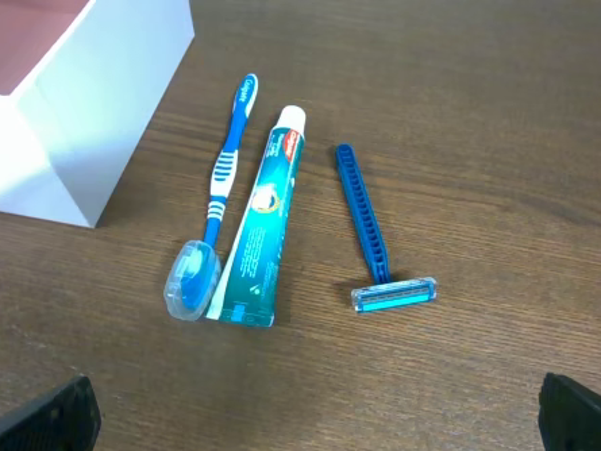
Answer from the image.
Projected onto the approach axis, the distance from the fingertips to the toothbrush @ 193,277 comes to 12 cm.
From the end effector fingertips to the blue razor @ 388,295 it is 13 cm.
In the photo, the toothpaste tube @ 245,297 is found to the left of the gripper.
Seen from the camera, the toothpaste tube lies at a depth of 22 cm.
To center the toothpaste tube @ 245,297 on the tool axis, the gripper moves 3 cm left and 5 cm down.
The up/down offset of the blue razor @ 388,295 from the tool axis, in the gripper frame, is 4 cm down.
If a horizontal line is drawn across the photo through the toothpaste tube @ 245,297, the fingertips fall below it.
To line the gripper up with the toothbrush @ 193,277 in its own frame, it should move 6 cm left and 3 cm down.
